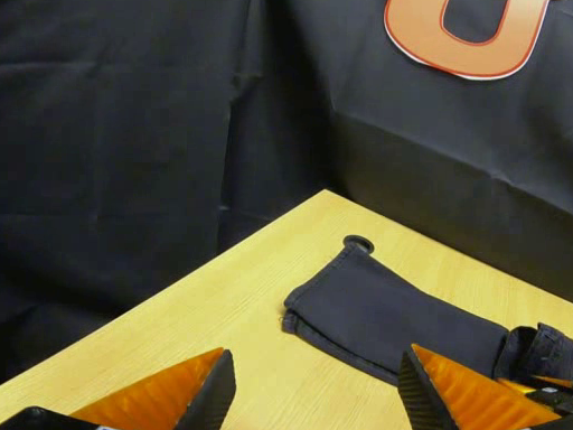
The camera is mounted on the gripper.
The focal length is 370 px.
Query: Relative to the camera, is the surface at (x=325, y=78) farther off than the surface at (x=121, y=422)? Yes or no?
Result: Yes
Query: When you look at this photo, can you tell me which of the two, the surface at (x=99, y=185) or the surface at (x=420, y=398), is positioned farther away from the camera that took it?
Result: The surface at (x=99, y=185)
Query: Looking at this photo, what's the depth of the surface at (x=266, y=288) (inches)?
Result: 17.2 inches
Query: How far away from the viewer does the surface at (x=519, y=236) sit (inches)?
Result: 22.2 inches
Query: From this vantage point, how far off is the surface at (x=110, y=167) (inches)?
Result: 25.8 inches
Query: The surface at (x=266, y=288) and the surface at (x=519, y=236): distance (inches)?
Result: 18.7 inches
